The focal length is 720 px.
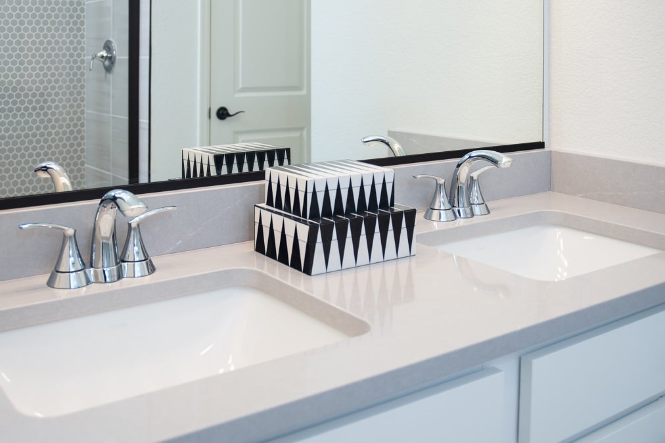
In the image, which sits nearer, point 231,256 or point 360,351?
point 360,351

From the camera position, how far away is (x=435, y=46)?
1668 millimetres

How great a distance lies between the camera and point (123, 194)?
1.05 m

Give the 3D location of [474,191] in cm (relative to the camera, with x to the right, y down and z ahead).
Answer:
(31, -7, 161)

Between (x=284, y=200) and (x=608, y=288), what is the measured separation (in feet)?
1.79

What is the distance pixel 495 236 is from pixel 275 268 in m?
0.57

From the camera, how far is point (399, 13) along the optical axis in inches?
62.6

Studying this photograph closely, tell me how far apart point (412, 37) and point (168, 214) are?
726 mm

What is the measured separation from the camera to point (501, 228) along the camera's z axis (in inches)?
61.9

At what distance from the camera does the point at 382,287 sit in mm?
1127

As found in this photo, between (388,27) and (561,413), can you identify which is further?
(388,27)

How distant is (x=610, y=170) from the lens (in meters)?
1.73

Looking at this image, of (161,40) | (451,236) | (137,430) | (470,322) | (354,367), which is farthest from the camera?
(451,236)

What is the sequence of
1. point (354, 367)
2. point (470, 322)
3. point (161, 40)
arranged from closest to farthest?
1. point (354, 367)
2. point (470, 322)
3. point (161, 40)

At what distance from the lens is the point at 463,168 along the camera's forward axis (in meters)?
1.58

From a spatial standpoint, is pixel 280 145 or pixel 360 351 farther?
pixel 280 145

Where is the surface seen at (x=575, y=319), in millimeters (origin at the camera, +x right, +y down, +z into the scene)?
(349, 140, 1042)

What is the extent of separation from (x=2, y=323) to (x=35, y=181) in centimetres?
24

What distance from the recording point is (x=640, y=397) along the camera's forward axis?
1.18 m

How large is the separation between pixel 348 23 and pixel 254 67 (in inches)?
11.1

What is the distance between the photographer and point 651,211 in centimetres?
167

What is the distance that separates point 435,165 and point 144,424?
106 centimetres

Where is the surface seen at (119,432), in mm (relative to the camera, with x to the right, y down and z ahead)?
(-204, 202, 682)
